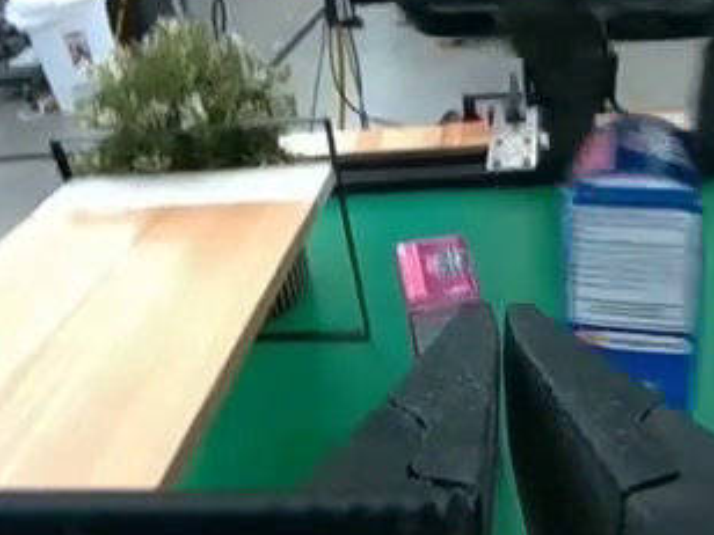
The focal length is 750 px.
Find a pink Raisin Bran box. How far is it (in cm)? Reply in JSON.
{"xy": [436, 274], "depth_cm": 41.5}
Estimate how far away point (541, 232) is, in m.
0.67
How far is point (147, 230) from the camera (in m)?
0.45
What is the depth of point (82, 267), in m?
0.42
